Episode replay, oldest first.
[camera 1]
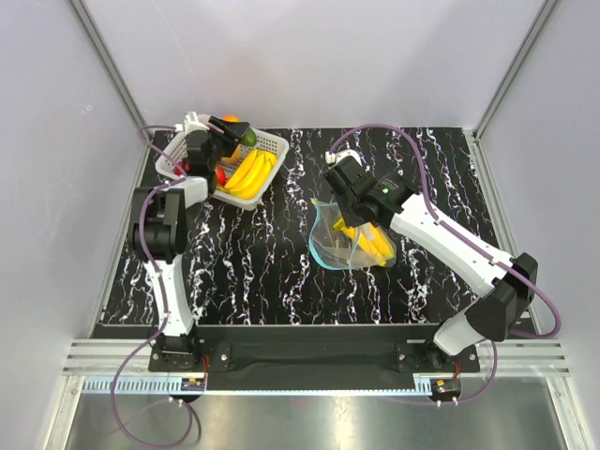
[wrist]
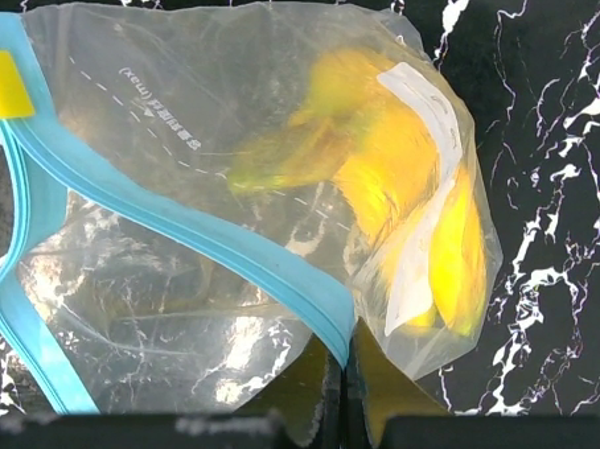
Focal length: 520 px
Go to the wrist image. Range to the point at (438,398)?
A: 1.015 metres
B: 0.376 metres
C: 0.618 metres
B
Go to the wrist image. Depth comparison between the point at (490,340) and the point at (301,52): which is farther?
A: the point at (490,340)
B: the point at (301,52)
A
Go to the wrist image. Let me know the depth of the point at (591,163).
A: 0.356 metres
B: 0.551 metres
A
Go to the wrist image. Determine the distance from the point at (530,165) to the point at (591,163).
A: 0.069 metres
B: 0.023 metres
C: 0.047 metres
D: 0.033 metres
C
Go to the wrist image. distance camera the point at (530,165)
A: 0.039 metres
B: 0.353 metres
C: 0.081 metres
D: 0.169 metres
B
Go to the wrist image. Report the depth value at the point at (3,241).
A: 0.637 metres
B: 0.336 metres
B
